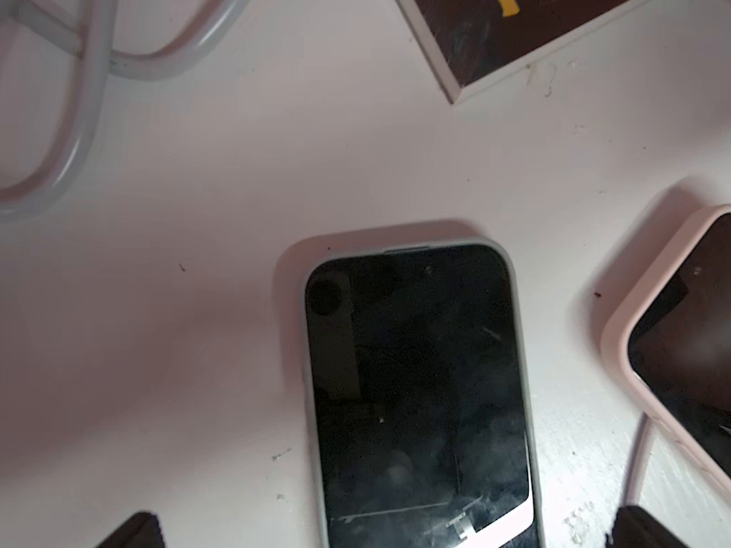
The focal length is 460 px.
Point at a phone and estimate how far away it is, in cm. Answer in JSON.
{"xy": [416, 365], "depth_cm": 15.3}
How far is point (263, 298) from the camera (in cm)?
15.5
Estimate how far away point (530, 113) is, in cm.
17.5
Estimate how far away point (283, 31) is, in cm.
16.2
